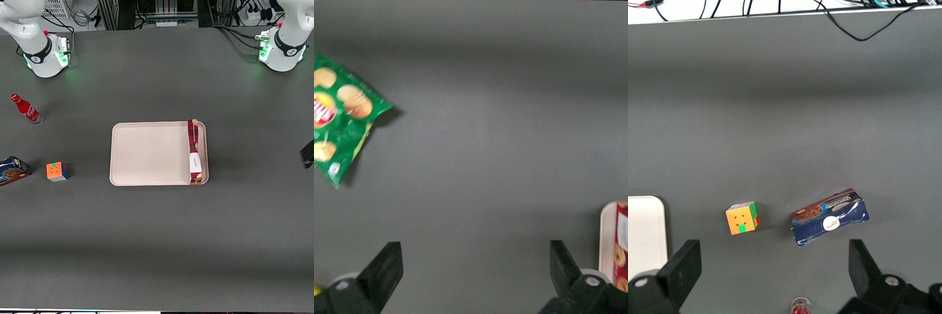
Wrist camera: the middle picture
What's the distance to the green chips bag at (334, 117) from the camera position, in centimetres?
I'd estimate 50.8 centimetres.
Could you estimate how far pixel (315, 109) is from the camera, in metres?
The camera is 0.506 metres from pixel (315, 109).
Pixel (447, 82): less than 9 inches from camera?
no
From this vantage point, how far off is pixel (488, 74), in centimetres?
53.2 centimetres or so.
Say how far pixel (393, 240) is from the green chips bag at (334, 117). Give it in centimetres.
Looks like 27.2 centimetres.
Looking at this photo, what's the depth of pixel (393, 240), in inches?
21.4 inches.
